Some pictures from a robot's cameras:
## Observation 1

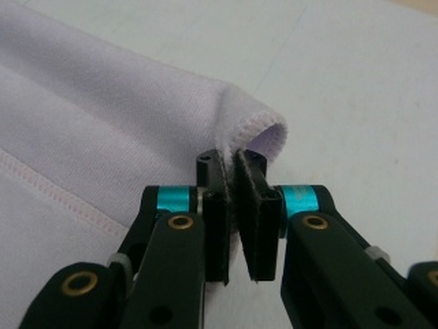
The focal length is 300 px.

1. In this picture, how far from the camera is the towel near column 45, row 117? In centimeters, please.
About 15.7 centimeters
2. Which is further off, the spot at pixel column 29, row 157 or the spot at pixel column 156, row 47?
The spot at pixel column 156, row 47
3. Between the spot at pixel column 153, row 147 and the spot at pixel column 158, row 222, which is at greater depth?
The spot at pixel column 153, row 147
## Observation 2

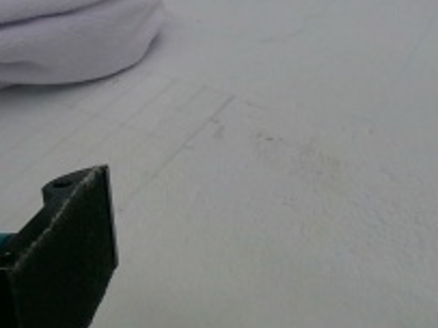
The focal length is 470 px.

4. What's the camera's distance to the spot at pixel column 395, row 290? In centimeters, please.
About 16.2 centimeters
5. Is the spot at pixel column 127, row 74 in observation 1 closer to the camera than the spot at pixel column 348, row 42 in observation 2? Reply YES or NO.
YES
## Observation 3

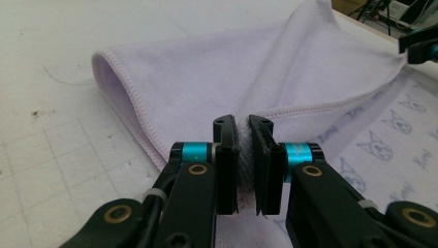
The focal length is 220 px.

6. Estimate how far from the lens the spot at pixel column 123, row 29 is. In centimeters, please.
About 24.1 centimeters
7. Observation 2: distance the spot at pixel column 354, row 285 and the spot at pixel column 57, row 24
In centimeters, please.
About 20.2 centimeters
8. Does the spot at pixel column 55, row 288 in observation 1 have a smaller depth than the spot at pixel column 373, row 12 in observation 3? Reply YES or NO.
YES
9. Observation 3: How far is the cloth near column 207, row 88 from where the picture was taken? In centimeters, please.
About 19.0 centimeters
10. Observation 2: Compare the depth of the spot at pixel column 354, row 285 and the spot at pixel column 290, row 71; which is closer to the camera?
The spot at pixel column 354, row 285
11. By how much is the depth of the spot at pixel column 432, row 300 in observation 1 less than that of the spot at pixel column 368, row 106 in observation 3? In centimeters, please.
17.2 centimeters
